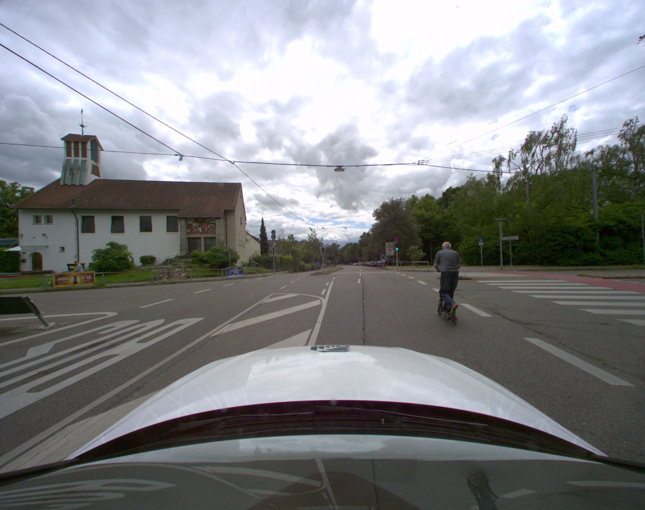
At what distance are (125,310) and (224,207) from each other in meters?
28.6

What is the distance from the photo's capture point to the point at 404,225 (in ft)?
117

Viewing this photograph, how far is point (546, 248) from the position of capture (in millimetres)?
22504

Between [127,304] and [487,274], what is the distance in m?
19.9

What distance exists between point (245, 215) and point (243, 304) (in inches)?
1607

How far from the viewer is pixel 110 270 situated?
64.0 ft

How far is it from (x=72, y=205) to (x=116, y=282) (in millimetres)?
22388

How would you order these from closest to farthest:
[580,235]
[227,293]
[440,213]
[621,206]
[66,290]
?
[227,293] → [66,290] → [580,235] → [621,206] → [440,213]

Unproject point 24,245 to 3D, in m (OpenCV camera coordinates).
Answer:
(-37.25, -0.93, 29.67)

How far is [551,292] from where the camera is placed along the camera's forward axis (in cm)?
893

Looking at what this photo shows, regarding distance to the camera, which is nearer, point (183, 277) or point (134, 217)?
point (183, 277)

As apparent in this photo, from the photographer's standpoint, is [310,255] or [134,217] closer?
[134,217]

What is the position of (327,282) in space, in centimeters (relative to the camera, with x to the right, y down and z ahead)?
(5, 164, 1383)

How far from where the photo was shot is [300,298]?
343 inches

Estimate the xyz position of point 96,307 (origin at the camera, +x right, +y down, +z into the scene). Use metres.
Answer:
(-8.03, 1.85, 8.41)

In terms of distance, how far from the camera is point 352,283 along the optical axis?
12.7 meters

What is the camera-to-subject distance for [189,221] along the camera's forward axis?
32011mm

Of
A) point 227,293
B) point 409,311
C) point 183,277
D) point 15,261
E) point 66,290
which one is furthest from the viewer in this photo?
point 15,261

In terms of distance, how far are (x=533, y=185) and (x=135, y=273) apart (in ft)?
125

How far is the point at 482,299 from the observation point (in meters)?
7.89

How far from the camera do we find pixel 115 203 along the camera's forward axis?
3200 cm

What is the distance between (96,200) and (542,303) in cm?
4544

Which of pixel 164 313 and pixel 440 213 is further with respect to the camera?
pixel 440 213
